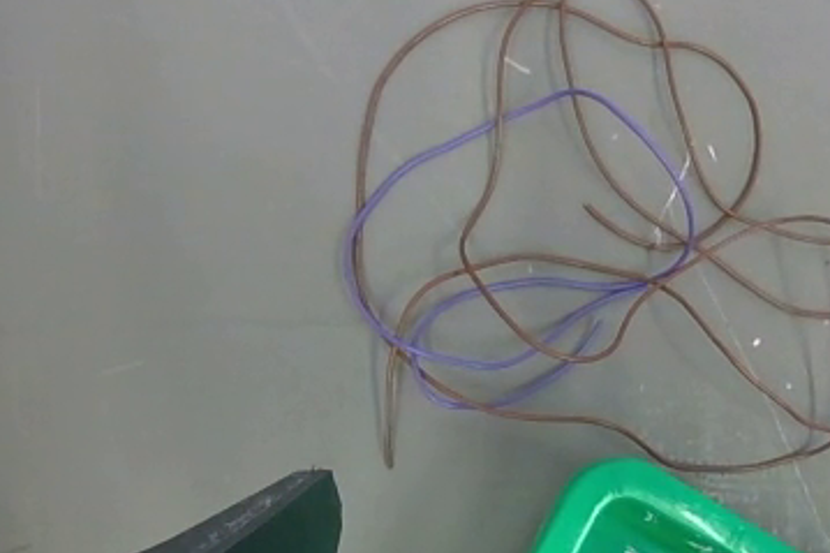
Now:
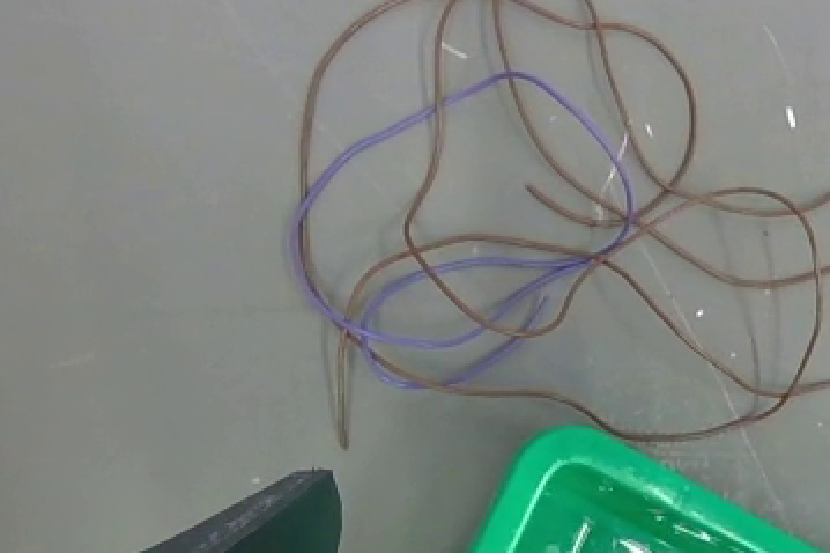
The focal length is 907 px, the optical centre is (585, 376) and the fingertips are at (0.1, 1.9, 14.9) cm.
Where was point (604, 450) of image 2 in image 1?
[656, 484]
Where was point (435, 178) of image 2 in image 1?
[492, 195]
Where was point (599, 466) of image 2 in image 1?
[651, 500]
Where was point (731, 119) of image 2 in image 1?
[797, 144]
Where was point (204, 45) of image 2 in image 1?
[266, 51]
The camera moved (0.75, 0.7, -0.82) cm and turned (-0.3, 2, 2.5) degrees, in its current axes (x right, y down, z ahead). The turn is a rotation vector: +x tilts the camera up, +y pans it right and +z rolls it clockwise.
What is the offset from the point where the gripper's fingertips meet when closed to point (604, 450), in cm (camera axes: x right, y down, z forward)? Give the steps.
Same point in image 1: (656, 484)
Lens distortion: small
With the camera's turn undone = (656, 484) rotated by (0.3, -2, -2.5) degrees = (629, 476)
Shift in y = 476 − 450 = 26 px
Pixels from centre = 476 − 376 = 100 px
Depth = (focal length × move down − pixels from centre × move ahead) / shift = (907 × 0.7 − 100 × (-0.82)) / 26 = (634.9 − (-82)) / 26 = 716.9 / 26 = 27.6 cm
Right of the camera = (x − centre x) × depth / focal length = (604 − 585) × 27.6 / 907 = 0.6 cm
Down from the camera = (y − centre y) × depth / focal length = (450 − 376) × 27.6 / 907 = 2.3 cm
From the fingertips = (right, down, depth) − fingertips = (0.6, 2.3, 27.6) − (0.1, 1.9, 14.9) = (0.5, 0.4, 12.7) cm
Would closing now pinch that exact spot? no
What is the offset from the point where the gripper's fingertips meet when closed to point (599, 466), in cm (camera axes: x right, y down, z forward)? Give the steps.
Same point in image 1: (651, 500)
Lens distortion: small
With the camera's turn undone = (651, 500) rotated by (0.3, -2, -2.5) degrees = (624, 493)
Shift in y = 493 − 466 = 27 px
Pixels from centre = 493 − 376 = 117 px
Depth = (focal length × move down − pixels from centre × move ahead) / shift = (907 × 0.7 − 117 × (-0.82)) / 27 = (634.9 − (-95.94)) / 27 = 730.84 / 27 = 27.1 cm
Right of the camera = (x − centre x) × depth / focal length = (599 − 585) × 27.1 / 907 = 0.4 cm
Down from the camera = (y − centre y) × depth / focal length = (466 − 376) × 27.1 / 907 = 2.7 cm
From the fingertips = (right, down, depth) − fingertips = (0.4, 2.7, 27.1) − (0.1, 1.9, 14.9) = (0.3, 0.8, 12.2) cm
Would closing now pinch that exact spot? no
